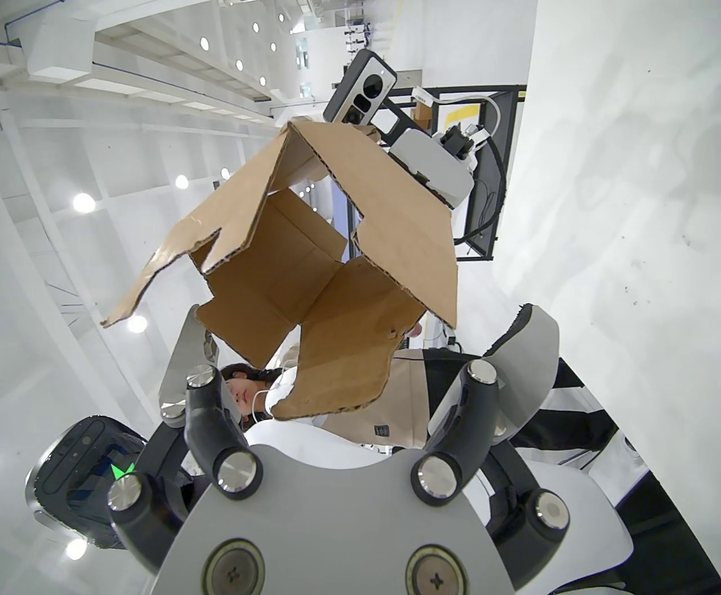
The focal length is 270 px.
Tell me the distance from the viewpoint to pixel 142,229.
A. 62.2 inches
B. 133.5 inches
B.
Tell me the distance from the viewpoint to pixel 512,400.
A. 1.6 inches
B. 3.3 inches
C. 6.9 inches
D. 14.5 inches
B.
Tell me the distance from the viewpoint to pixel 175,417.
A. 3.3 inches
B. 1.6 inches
A.
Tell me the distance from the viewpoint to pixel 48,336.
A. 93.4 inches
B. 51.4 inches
A.
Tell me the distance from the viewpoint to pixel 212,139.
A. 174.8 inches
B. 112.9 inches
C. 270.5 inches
A.
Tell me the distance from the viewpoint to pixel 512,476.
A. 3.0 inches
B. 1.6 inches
A.
